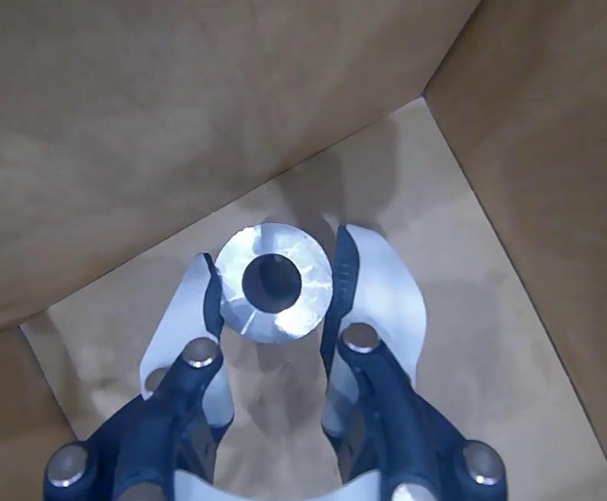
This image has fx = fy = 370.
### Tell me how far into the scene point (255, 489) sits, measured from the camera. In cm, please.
17.1

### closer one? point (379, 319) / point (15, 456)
point (379, 319)

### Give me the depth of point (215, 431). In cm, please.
9.1

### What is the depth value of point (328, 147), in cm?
16.3

